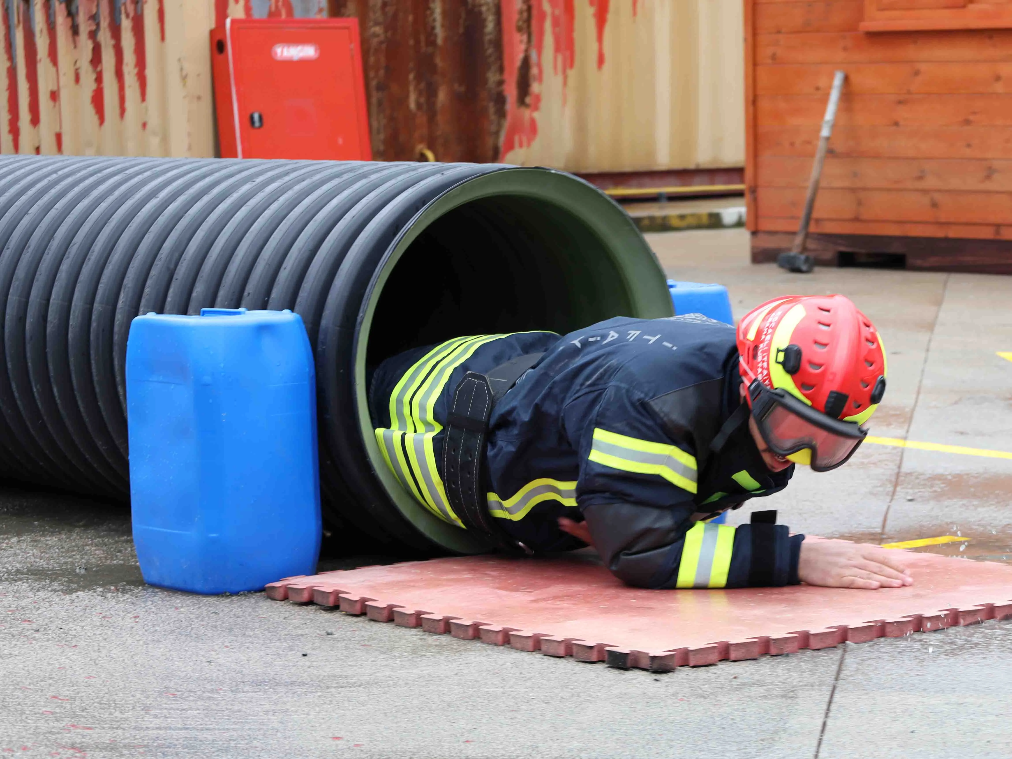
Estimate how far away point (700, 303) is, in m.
14.305
